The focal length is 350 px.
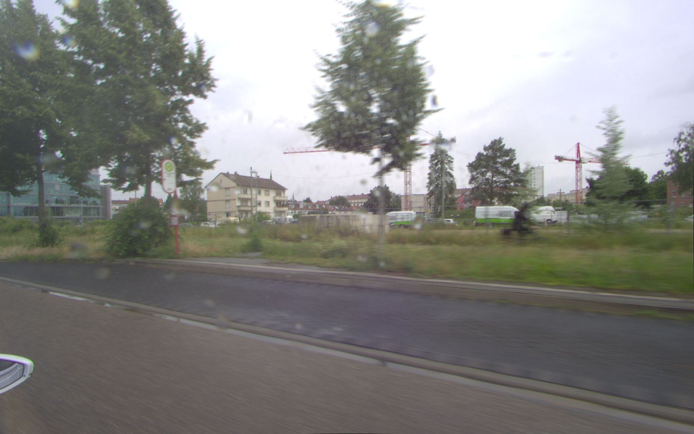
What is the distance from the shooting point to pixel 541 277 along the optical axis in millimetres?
7676

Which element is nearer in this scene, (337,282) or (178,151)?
(337,282)

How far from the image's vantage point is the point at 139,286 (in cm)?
849

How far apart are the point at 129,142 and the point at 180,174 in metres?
2.24

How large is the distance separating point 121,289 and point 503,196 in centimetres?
7355

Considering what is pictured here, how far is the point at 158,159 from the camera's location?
46.2ft

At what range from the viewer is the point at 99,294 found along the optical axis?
7.74m

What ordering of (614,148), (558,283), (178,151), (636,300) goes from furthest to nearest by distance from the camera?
1. (614,148)
2. (178,151)
3. (558,283)
4. (636,300)

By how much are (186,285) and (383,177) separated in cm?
541

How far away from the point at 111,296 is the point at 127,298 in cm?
49

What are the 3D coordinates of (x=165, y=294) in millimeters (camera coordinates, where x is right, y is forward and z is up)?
(-3893, 7573, -1451)

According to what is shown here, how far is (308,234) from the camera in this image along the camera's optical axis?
73.5 feet

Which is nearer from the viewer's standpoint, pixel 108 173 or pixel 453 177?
pixel 108 173

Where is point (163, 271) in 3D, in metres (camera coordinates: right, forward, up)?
(-5.43, 10.50, -1.36)

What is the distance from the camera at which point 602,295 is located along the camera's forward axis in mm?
5992

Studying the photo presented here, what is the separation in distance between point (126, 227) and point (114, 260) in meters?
1.21

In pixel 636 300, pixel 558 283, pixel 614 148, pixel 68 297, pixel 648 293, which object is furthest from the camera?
pixel 614 148

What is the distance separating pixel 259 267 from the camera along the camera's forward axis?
10.1 metres

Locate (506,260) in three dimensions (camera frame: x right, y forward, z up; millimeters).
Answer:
(3822, 8543, -862)

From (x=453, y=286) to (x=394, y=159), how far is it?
3.46m

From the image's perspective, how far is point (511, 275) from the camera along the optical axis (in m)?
7.69

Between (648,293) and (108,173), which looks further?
(108,173)

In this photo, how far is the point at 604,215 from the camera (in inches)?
629
